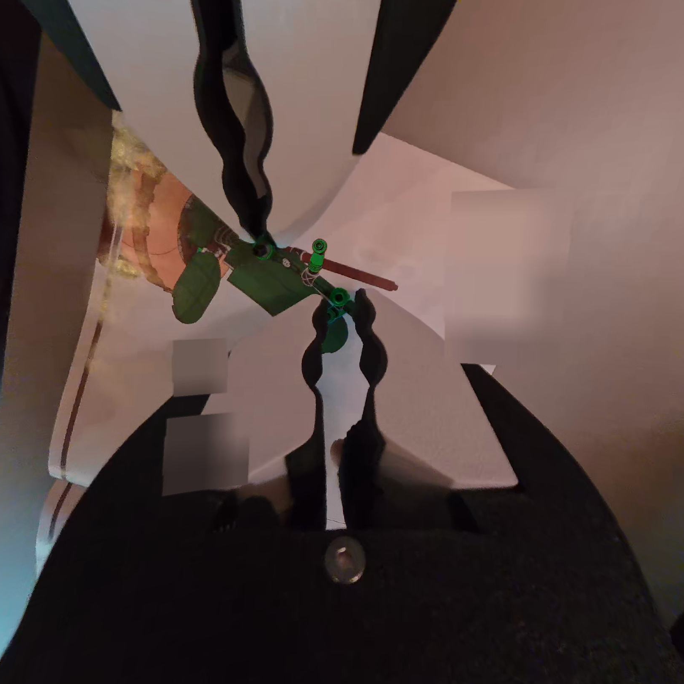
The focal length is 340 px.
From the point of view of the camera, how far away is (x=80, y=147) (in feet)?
0.427

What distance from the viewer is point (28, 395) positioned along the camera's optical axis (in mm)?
162

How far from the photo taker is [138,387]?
0.159 metres

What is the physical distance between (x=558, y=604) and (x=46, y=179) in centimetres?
19.7

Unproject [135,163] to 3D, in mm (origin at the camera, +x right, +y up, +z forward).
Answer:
(-81, 71, 132)

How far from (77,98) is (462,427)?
175 mm

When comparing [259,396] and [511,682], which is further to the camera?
[259,396]

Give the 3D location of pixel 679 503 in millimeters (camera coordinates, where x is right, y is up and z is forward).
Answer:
(172, -81, 175)

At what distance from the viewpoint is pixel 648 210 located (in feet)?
0.442

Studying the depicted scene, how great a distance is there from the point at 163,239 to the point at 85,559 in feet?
0.391

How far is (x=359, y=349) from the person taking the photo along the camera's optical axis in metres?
0.153

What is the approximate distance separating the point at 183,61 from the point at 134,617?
0.100 metres

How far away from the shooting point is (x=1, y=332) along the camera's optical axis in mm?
272

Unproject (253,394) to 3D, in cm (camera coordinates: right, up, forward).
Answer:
(-2.1, -1.2, 8.3)

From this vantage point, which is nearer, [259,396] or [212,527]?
[212,527]

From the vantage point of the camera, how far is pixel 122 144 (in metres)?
0.129

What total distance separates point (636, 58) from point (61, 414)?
0.277 metres

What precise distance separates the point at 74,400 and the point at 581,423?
23.7cm

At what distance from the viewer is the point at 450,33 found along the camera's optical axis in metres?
0.118

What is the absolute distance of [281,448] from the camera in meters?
0.071
